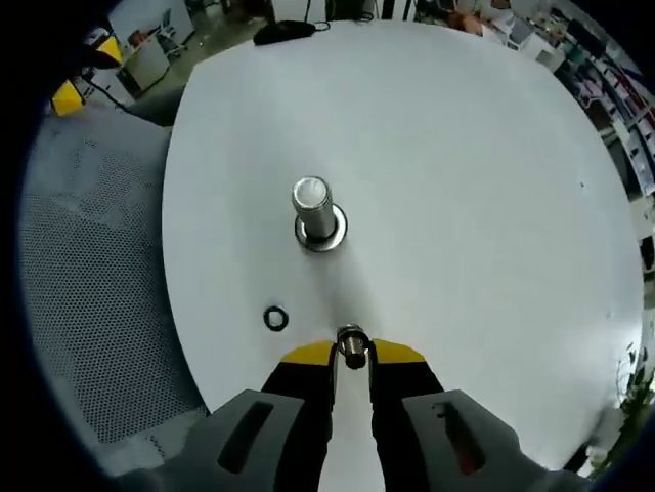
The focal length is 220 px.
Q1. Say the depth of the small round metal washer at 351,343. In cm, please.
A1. 11.0

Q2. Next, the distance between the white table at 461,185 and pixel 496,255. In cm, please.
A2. 7.4

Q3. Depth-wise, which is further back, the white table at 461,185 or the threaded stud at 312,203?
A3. white table

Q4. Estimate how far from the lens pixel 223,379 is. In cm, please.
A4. 13.9

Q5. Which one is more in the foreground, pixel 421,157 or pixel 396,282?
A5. pixel 396,282

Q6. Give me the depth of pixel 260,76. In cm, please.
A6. 21.4

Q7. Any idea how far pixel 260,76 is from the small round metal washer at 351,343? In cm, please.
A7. 32.8

